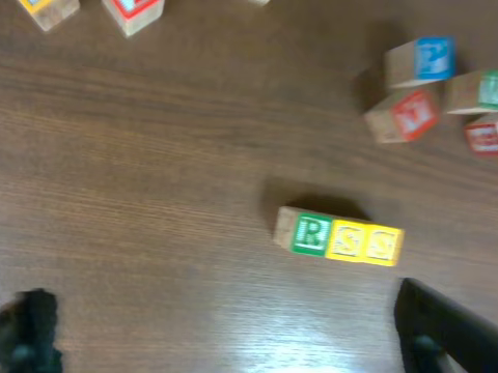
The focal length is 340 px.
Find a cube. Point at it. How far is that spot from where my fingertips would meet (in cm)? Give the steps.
Where the fingertips would meet: at (211, 306), depth ≈ 9.5 cm
Cube: at (418, 61), depth ≈ 25.6 cm
Ahead = object depth - fingertip depth = 25.6 - 9.5 = 16.1 cm
Right of the fingertips ≈ 15.7 cm
Down from the fingertips ≈ -13.1 cm
Straight-line distance = √(ahead² + right² + down²) = √(16.1² + 15.7² + (-13.1)²) = 26.0 cm
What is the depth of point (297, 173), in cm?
27.2
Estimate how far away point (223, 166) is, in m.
0.26
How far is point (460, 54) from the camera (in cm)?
29.6
